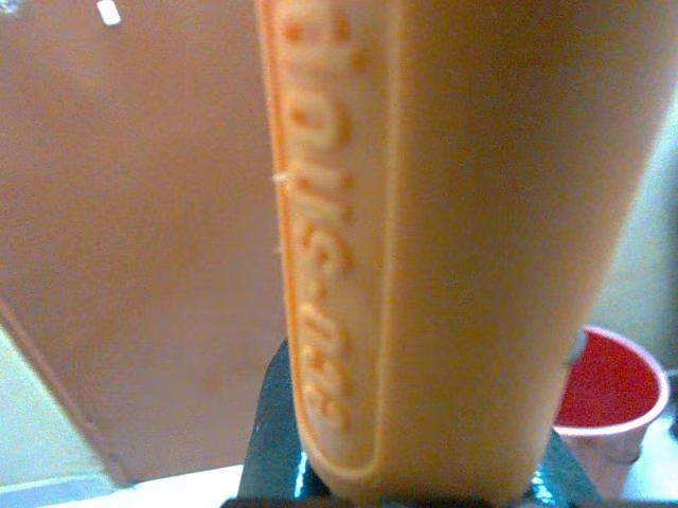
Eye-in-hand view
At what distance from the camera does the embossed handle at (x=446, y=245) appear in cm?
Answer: 4.9 cm.
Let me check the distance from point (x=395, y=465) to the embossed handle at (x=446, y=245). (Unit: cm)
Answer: 3.6 cm.
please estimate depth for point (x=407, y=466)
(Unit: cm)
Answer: 6.4 cm.
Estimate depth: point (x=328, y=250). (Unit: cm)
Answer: 5.6 cm.
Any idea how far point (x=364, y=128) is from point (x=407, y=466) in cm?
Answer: 4.8 cm.
